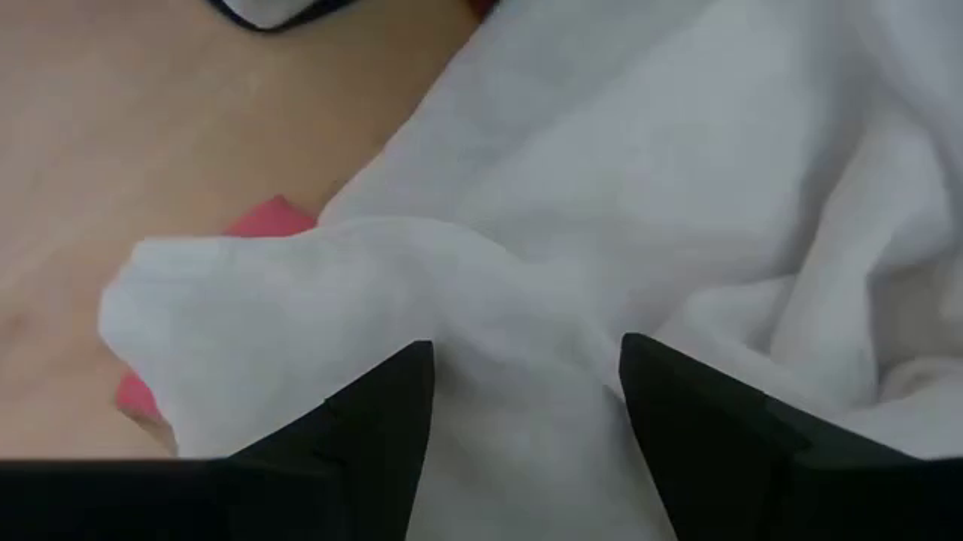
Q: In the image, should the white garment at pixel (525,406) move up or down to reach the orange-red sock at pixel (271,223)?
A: up
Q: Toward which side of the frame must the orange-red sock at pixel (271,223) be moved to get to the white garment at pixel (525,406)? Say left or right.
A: right
